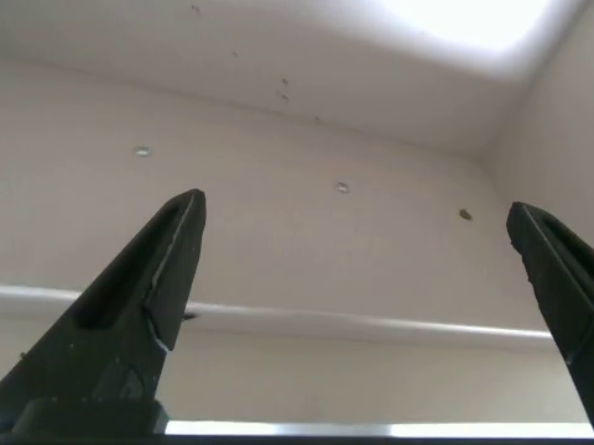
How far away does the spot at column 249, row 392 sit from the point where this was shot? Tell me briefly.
The z-distance from the camera to the spot at column 249, row 392 is 154 millimeters.
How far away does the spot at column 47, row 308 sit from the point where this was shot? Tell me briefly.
The z-distance from the camera to the spot at column 47, row 308 is 154 millimeters.
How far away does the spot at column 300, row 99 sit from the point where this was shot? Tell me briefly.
The z-distance from the camera to the spot at column 300, row 99 is 259 millimeters.
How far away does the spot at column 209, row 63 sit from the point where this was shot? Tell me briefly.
The z-distance from the camera to the spot at column 209, row 63 is 243 millimeters.
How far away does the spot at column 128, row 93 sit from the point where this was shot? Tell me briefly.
The z-distance from the camera to the spot at column 128, row 93 is 240 millimeters.
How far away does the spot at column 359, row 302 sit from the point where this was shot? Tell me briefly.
The z-distance from the camera to the spot at column 359, row 302 is 176 millimeters.
